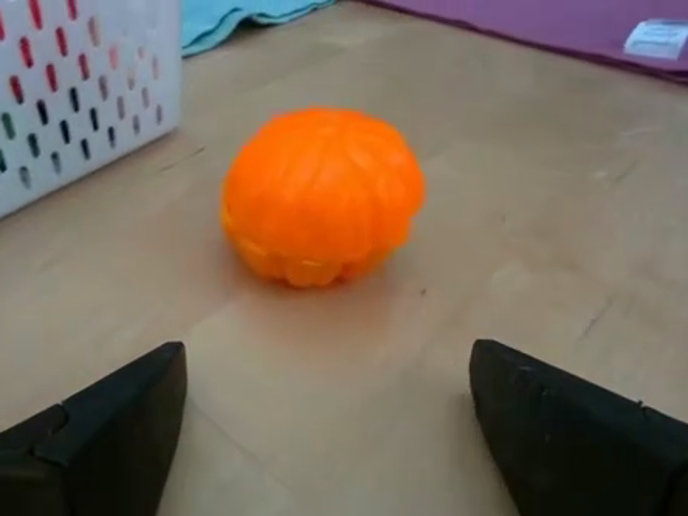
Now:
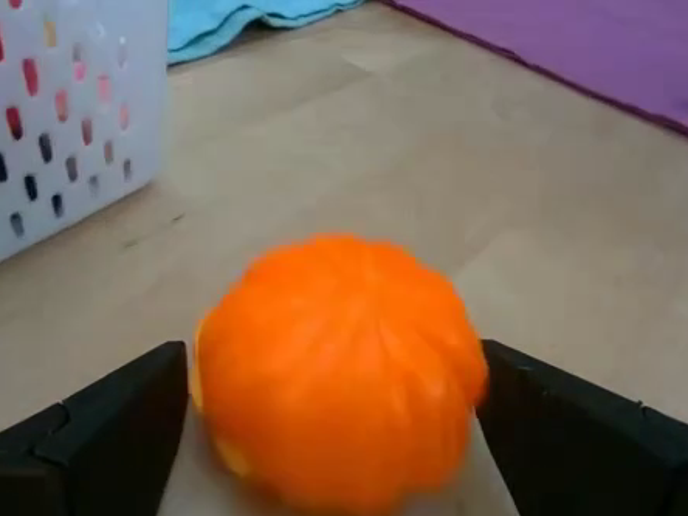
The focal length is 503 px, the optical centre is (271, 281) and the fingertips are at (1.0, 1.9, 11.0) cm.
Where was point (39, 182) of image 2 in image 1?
[71, 128]
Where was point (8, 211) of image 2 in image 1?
[49, 150]
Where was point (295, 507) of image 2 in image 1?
[299, 286]
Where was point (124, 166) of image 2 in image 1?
[132, 122]
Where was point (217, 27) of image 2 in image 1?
[215, 27]
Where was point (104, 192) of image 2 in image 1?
[120, 143]
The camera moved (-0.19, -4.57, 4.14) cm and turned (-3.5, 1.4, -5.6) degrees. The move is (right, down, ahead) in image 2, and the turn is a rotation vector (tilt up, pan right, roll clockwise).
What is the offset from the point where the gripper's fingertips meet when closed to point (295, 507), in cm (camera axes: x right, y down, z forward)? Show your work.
Match in image 1: (299, 286)
Lens distortion: small
Corrected for the turn = (299, 286) rotated by (3.5, -1.4, 5.6) degrees = (288, 257)
Shift in y = 257 - 507 = -250 px
Pixels from centre = 257 - 281 = -24 px
Depth = (focal length * move down - pixels from centre * move ahead) / shift = (503 * (-4.57) - (-24) * 4.14) / (-250) = (-2298.71 - (-99.36)) / (-250) = -2199.35 / (-250) = 8.8 cm
Right of the camera = (x - centre x) * depth / focal length = (295 - 271) * 8.8 / 503 = 0.4 cm
Down from the camera = (y - centre y) * depth / focal length = (507 - 281) * 8.8 / 503 = 4.0 cm
Offset = (right, down, depth) - fingertips = (0.4, 4.0, 8.8) - (1.0, 1.9, 11.0) = (-0.6, 2.1, -2.2) cm
Between the fingers? maybe
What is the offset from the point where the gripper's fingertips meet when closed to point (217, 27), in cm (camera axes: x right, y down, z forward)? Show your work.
Match in image 1: (215, 27)
Lens distortion: small
Corrected for the turn = (215, 27) rotated by (3.5, -1.4, 5.6) degrees = (228, -19)
Shift in y = -19 - 27 = -46 px
Pixels from centre = -19 - 281 = -300 px
Depth = (focal length * move down - pixels from centre * move ahead) / shift = (503 * (-4.57) - (-300) * 4.14) / (-46) = (-2298.71 - (-1242)) / (-46) = -1056.71 / (-46) = 23.0 cm
Right of the camera = (x - centre x) * depth / focal length = (217 - 271) * 23.0 / 503 = -2.5 cm
Down from the camera = (y - centre y) * depth / focal length = (27 - 281) * 23.0 / 503 = -11.6 cm
Offset = (right, down, depth) - fingertips = (-2.5, -11.6, 23.0) - (1.0, 1.9, 11.0) = (-3.5, -13.5, 12.0) cm
Between the fingers? no
